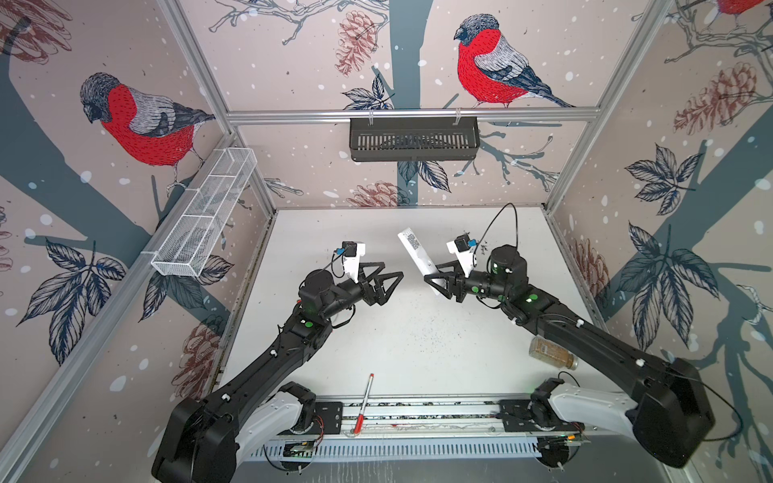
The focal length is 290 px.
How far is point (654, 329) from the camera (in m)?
0.758
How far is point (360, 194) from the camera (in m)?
1.257
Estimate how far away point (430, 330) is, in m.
0.903
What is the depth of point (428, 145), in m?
1.096
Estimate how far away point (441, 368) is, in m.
0.836
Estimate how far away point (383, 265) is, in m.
0.778
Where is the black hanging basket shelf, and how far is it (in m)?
(371, 139), 0.977 m
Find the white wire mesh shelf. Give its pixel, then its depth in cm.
(217, 186), 88.3 cm
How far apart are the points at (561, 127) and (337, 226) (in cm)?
91.0
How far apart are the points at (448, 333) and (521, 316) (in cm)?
35.9
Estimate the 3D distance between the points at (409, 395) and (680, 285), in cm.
71.2
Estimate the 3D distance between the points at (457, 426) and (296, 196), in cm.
101.5
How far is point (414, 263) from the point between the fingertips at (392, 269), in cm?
5.7
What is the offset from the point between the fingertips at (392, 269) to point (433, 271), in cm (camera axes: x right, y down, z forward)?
10.2, 0.7, 0.0
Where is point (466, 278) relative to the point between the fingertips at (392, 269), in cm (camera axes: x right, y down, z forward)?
17.2, 1.4, -6.0
